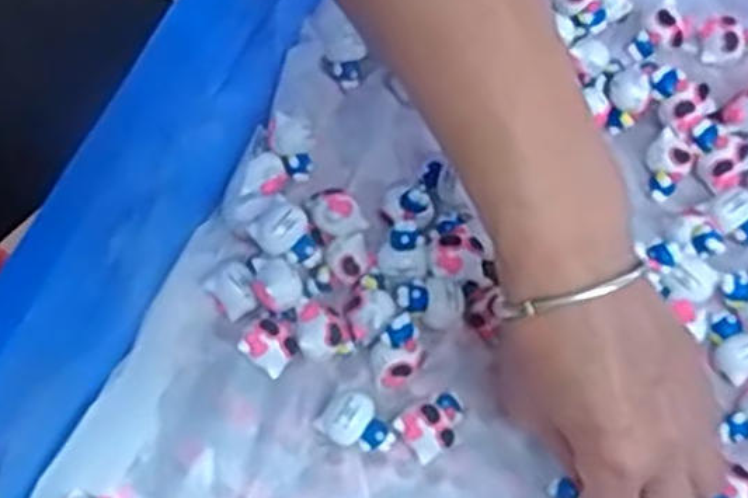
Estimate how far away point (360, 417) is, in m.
0.42
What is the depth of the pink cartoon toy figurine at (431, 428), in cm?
42.1
